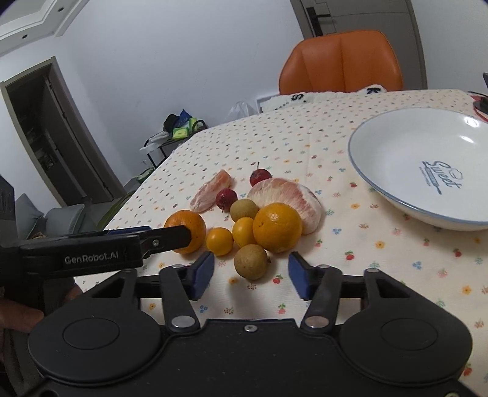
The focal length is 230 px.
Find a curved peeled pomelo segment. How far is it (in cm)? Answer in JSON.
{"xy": [270, 191], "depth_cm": 22.5}
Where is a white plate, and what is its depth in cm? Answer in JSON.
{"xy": [426, 159], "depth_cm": 19.2}
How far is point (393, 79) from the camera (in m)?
0.49
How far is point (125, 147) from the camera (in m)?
2.32
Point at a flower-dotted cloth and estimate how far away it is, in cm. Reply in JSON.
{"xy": [300, 143], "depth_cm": 32.1}
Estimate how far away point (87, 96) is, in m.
1.94
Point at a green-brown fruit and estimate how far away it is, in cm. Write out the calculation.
Position in the image: (244, 207)
Edge pixels: (229, 211), (257, 207)
Apparent span = sqrt((257 - 229)**2 + (211 - 207)**2) = 28 px
True span ~ 2.7 cm
Distance from the camera = focal length * true span / apparent span = 230 * 2.7 / 28 = 22.2 cm
